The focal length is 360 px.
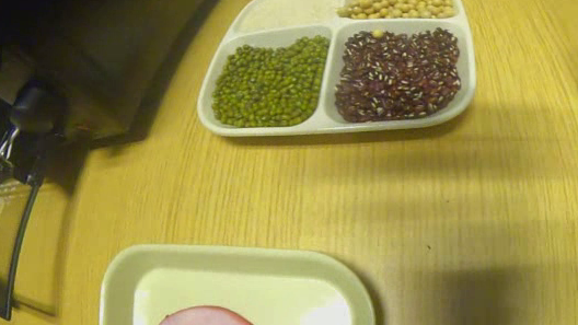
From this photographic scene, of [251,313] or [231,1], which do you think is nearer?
[251,313]

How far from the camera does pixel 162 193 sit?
0.20 metres

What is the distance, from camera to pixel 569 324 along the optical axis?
98 millimetres

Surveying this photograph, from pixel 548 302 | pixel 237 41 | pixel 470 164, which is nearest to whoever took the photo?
pixel 548 302

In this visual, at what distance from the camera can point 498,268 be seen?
0.12 meters

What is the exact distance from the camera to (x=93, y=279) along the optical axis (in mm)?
200

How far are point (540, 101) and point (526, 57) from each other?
4.0cm

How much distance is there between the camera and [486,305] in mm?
117

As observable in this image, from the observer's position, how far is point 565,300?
104 millimetres

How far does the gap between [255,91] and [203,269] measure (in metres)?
0.11

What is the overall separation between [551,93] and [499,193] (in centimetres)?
8.1

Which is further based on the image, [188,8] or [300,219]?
[188,8]

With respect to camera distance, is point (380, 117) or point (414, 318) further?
point (380, 117)

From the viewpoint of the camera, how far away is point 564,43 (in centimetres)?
16.9

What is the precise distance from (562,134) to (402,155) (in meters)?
0.09

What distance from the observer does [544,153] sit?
140 mm

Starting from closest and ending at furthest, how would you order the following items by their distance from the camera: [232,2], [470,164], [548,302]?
1. [548,302]
2. [470,164]
3. [232,2]

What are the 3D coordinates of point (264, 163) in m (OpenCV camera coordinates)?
(-0.013, 0.000, 0.187)

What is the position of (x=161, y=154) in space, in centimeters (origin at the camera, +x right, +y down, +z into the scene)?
(-8.4, -0.9, 22.1)

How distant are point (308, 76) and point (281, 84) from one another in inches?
0.62

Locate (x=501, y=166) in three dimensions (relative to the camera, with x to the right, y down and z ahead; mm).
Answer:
(99, -1, 144)

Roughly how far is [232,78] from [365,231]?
133 mm

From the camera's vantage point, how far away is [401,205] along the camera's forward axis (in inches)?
5.95
